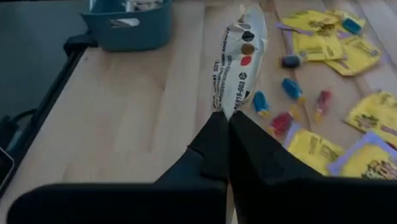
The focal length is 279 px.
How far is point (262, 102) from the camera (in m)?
0.346
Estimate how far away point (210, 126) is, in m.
0.089
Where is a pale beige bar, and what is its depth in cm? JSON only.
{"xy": [239, 60], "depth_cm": 11.5}
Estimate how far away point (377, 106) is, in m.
0.333
